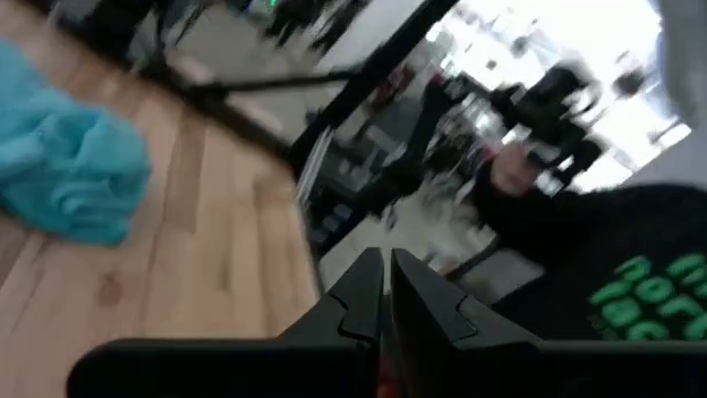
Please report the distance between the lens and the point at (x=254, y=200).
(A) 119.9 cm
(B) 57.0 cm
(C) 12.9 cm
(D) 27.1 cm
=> B
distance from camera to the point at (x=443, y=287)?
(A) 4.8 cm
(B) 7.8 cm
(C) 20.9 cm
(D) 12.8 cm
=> B
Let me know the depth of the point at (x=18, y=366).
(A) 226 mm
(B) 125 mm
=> A
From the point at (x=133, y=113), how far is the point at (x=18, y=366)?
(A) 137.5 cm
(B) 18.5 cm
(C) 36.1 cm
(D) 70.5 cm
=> C
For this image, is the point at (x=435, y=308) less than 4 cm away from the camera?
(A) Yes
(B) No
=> B
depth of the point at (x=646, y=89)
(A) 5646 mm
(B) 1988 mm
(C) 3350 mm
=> C
